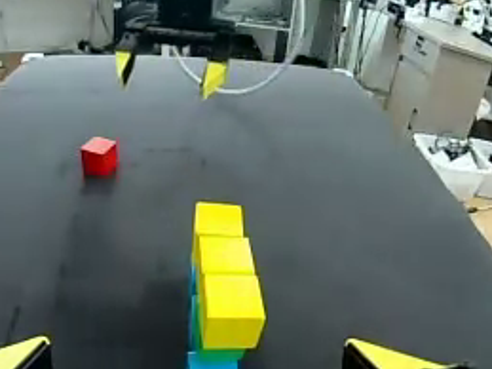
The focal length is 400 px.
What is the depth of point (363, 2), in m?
2.234
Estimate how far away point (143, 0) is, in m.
2.151
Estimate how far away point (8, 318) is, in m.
0.281
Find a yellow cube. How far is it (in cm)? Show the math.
Pixel: (228, 299)
Opposite edges: (231, 274), (231, 349)
Size in the image = 349 − 274 = 75 px
Real size ≈ 4.1 cm
Distance = focal length × real size ÷ size in the image = 400 × 4.1 ÷ 75 = 21.9 cm
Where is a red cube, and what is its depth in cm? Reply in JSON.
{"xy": [97, 153], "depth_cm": 42.1}
